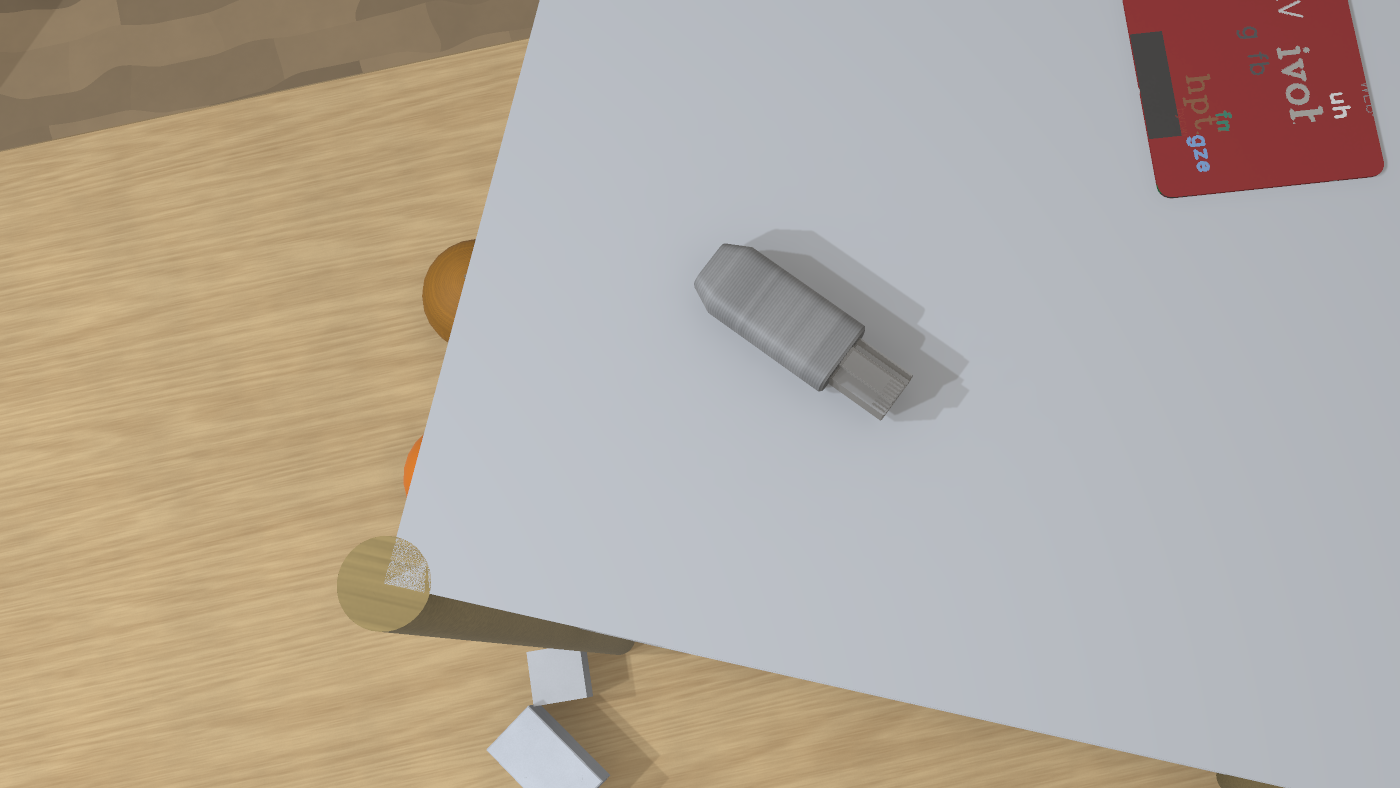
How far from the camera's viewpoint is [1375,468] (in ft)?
0.97

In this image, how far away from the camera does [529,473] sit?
30.1 centimetres

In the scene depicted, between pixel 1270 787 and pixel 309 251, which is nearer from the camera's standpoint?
pixel 1270 787

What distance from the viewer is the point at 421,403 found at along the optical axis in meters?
0.88

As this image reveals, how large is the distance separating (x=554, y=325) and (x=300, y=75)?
1.46 metres

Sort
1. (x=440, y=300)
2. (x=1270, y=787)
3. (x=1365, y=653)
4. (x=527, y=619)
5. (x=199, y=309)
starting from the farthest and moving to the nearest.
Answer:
(x=199, y=309) → (x=440, y=300) → (x=1270, y=787) → (x=527, y=619) → (x=1365, y=653)

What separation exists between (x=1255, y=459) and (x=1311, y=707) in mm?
56

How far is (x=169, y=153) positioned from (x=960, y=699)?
81.2cm

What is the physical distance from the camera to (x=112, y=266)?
2.990ft

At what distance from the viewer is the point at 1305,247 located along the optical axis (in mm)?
306

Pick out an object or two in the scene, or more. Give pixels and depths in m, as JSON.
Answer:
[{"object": "plug", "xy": [798, 328], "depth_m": 0.294}, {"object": "block", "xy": [558, 676], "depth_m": 0.809}]

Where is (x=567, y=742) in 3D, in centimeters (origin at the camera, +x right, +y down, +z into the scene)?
(-8.2, 21.5, 79.9)

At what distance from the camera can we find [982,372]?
0.993ft

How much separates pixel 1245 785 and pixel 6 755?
0.78 metres

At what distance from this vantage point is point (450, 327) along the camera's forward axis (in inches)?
32.87

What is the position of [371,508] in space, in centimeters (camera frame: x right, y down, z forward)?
(-22.0, 7.7, 87.0)

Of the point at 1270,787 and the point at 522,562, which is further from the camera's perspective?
the point at 1270,787

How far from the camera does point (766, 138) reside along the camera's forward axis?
31.6 cm
